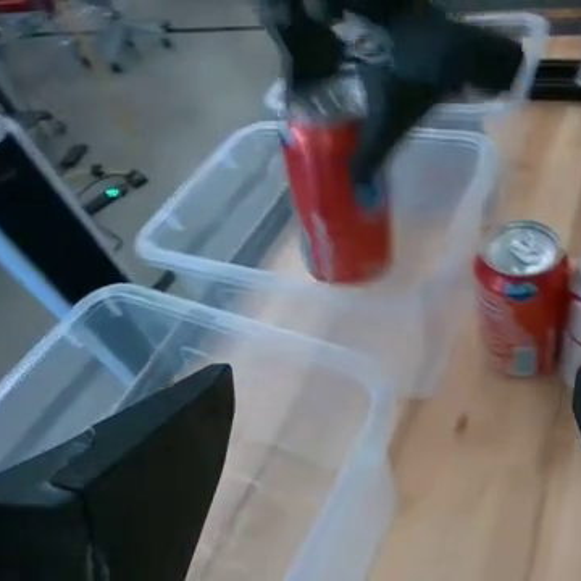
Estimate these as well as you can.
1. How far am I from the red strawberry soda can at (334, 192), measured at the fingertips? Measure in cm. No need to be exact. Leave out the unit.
21
